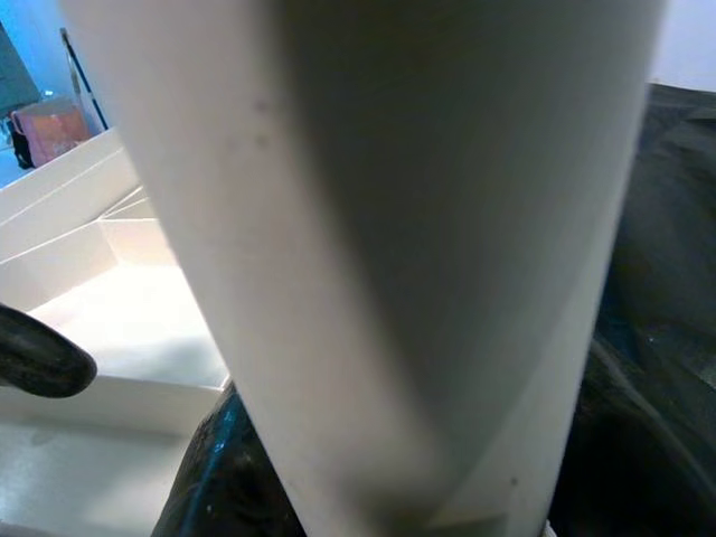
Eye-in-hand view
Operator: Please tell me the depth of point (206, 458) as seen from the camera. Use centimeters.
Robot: 6 centimeters or so.
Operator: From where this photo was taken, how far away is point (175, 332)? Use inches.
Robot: Its depth is about 9 inches.
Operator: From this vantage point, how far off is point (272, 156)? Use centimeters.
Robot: I'd estimate 4 centimeters.
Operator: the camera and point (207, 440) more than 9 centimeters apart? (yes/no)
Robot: No.
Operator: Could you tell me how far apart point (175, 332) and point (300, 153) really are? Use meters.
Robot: I get 0.22 meters.
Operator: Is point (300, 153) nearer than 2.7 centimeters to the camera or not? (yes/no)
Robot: No.
